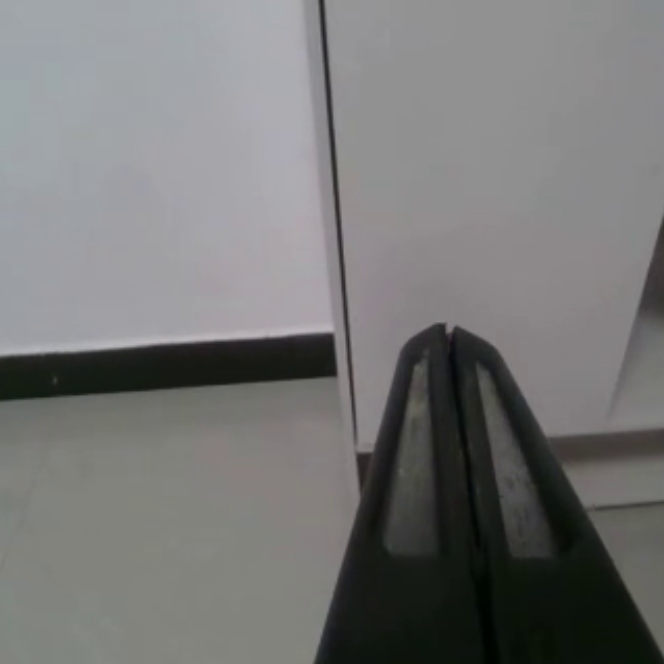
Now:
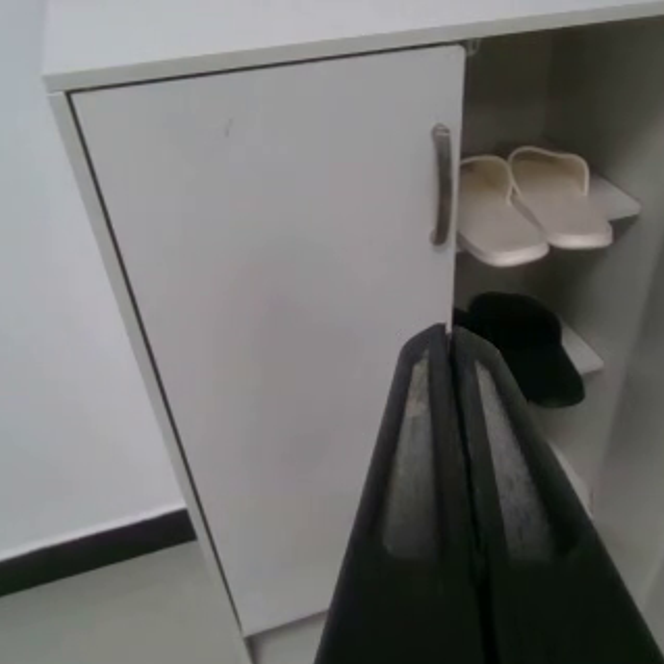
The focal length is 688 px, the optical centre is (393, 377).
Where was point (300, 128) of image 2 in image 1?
out of view
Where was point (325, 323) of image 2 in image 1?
out of view
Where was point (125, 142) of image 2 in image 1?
out of view
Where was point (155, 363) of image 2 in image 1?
out of view
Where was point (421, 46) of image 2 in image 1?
out of view
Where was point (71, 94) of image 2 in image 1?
out of view
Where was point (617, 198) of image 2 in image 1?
out of view
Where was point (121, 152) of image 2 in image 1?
out of view
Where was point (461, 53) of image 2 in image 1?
out of view
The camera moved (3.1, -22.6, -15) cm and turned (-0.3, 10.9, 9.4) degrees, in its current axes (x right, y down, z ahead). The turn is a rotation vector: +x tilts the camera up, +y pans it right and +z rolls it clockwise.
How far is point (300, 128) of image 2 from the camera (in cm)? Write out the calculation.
Match in image 1: out of view, so can't triangulate
Depth ~ 45.0 cm
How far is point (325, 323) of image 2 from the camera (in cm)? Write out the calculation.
Match in image 1: out of view, so can't triangulate
Depth ~ 55.6 cm
